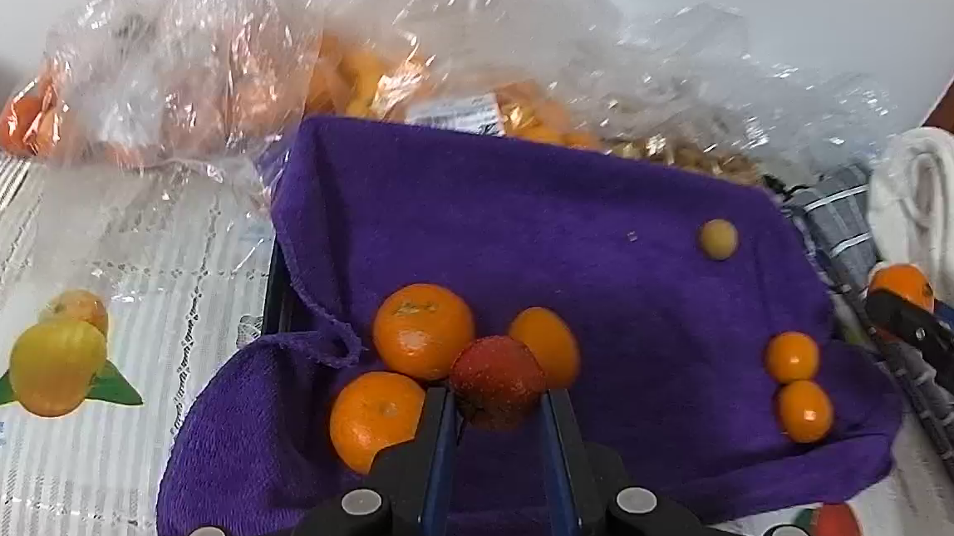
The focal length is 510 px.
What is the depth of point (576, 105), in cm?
32.7
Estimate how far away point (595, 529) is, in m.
0.070
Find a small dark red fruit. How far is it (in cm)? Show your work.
Pixel: (498, 380)
Edges: (466, 350), (526, 413)
Apparent span = sqrt((526 - 466)^2 + (413 - 350)^2) = 87 px
Physical span: about 2.2 cm
Distance = focal length * physical span / apparent span = 510 * 2.2 / 87 = 12.9 cm
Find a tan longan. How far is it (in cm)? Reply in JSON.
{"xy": [718, 238], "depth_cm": 31.8}
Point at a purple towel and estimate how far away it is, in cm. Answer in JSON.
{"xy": [571, 238], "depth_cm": 29.9}
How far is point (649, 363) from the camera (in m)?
0.257
